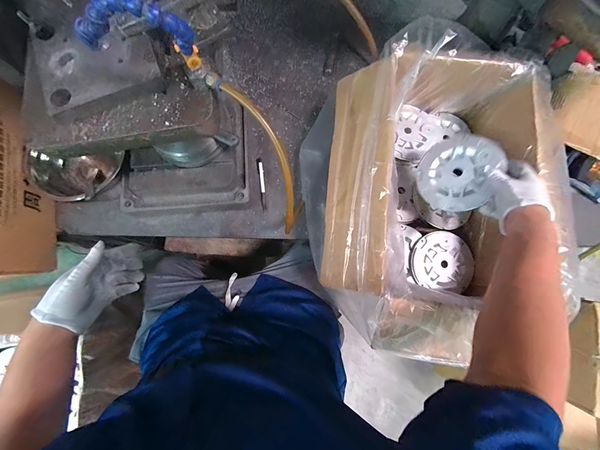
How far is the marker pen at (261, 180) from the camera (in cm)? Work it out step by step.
Opposite edges: (259, 157), (265, 210)
Real size parallel to the image plane: about 13.5 cm
Apparent size = sqrt((265 - 259)^2 + (210 - 157)^2) = 53 px
Focal length: about 260 px
Depth = focal length * real size / apparent size = 260 * 13.5 / 53 = 66.2 cm
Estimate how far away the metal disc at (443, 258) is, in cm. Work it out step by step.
Opposite edges: (406, 261), (474, 261)
Real size parallel to the image plane: about 14.6 cm
Apparent size = 474 - 406 = 68 px
Depth = focal length * real size / apparent size = 260 * 14.6 / 68 = 55.8 cm
